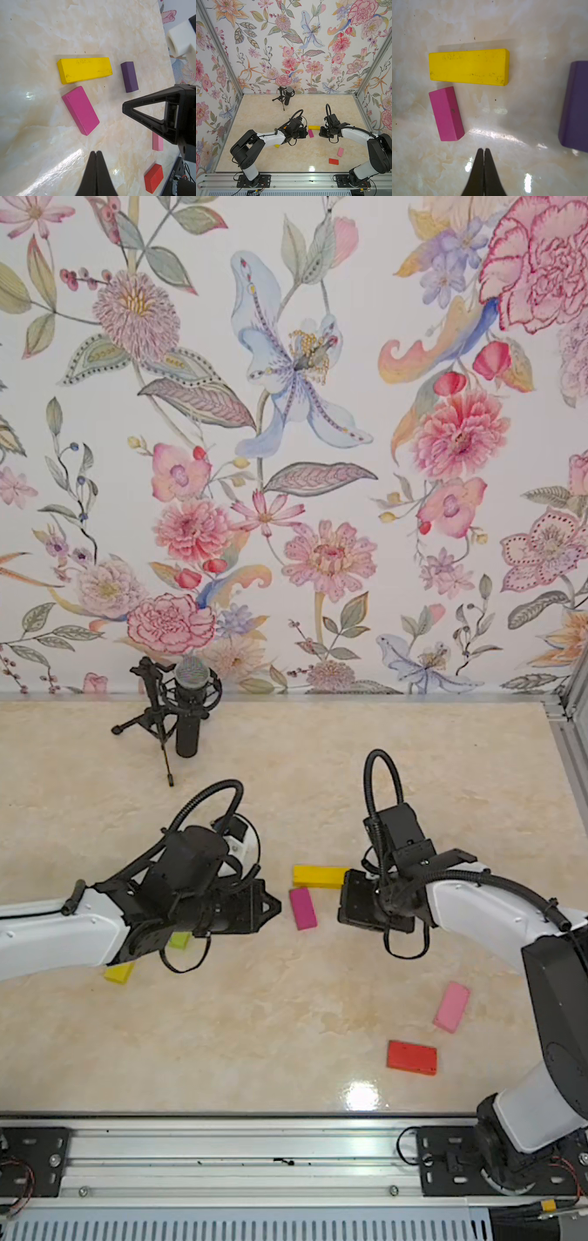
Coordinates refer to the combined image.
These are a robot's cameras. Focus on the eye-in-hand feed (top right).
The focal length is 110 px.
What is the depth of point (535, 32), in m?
0.097
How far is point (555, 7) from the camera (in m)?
0.089
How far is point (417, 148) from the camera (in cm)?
18.9
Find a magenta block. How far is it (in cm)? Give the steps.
Location: (446, 113)
Opposite edges: (434, 118), (459, 112)
Apparent size = √((459 - 434)² + (118 - 112)²) = 26 px
Real size ≈ 3.2 cm
Depth = focal length × real size / apparent size = 110 × 3.2 / 26 = 13.5 cm
